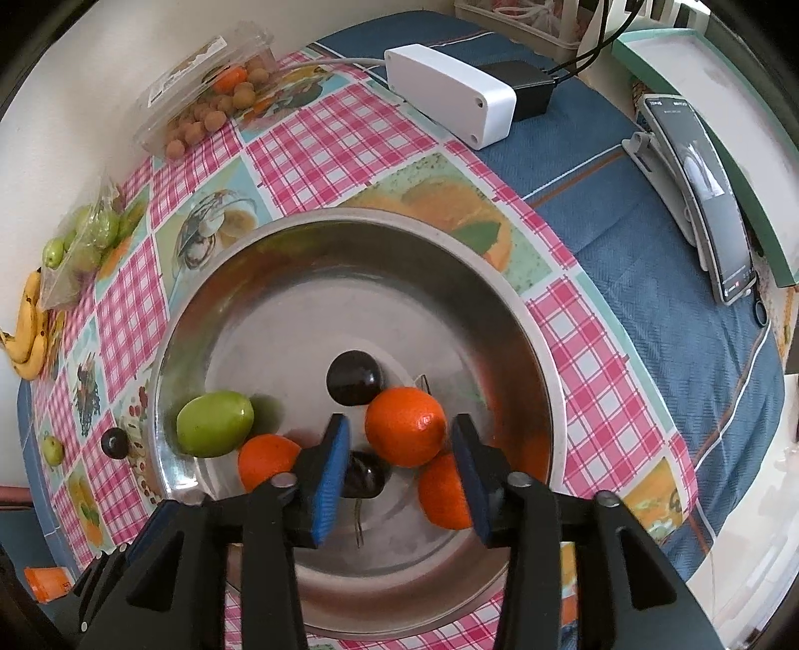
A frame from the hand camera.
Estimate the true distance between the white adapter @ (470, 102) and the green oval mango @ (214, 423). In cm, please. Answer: I get 24.1 centimetres.
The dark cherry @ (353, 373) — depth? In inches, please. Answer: Roughly 5.5 inches.
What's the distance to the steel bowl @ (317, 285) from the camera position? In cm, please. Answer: That's 16.9 centimetres.
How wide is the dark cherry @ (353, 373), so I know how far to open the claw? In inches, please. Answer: Around 1.1 inches across.
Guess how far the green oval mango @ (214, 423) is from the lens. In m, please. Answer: 0.137 metres.
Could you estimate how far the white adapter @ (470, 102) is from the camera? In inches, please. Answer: Approximately 5.7 inches.
